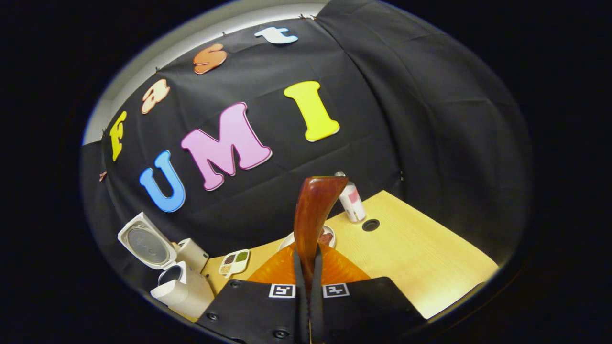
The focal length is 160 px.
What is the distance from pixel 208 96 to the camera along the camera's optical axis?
1.609 ft

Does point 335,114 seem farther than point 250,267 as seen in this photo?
Yes

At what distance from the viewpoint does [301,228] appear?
4.06 inches

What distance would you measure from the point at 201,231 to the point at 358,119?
1.011m

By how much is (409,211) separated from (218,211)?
75.8cm

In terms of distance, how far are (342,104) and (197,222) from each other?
95.9 cm

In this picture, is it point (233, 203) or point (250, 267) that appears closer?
point (250, 267)

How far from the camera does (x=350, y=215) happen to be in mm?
452

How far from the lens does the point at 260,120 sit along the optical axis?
22.46 inches

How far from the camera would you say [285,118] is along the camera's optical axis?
0.589 metres

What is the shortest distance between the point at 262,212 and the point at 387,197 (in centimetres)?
52.6

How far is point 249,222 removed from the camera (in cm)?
64.2

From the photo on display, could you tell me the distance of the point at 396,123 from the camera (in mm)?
627

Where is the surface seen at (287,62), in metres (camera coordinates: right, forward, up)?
(-0.095, 0.530, 0.611)

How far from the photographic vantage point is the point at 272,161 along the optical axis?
61.2 centimetres

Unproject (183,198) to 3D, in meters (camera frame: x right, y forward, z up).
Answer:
(-0.596, 0.550, -0.129)

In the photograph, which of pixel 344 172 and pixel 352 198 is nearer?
pixel 352 198

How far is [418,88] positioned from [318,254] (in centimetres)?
76.1

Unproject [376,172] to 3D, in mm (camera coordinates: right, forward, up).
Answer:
(349, 717, 19)

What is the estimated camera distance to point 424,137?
1.742ft

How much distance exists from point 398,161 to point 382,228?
0.536 m
